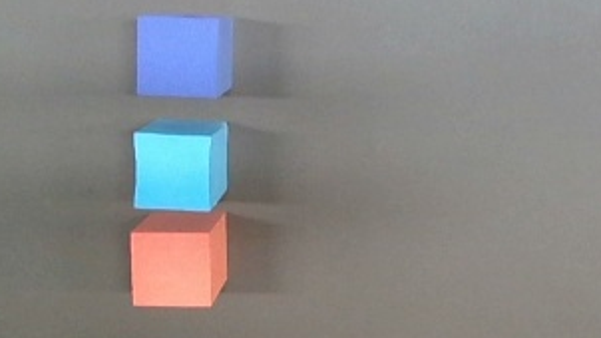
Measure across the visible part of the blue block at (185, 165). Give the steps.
True size ≈ 6.8 cm
Endpoints: (136, 163), (226, 167)
Size in the image = √((226 - 136)² + (167 - 163)²) = 90 px
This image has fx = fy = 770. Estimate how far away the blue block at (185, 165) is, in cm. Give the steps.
Depth = focal length × true size / size in the image = 770 × 6.8 / 90 = 58.2 cm
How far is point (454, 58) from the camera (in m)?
0.638
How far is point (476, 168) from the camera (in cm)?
65.1
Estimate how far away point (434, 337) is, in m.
0.671
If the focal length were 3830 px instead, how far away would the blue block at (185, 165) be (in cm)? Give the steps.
Depth = focal length × true size / size in the image = 3830 × 6.8 / 90 = 289.4 cm
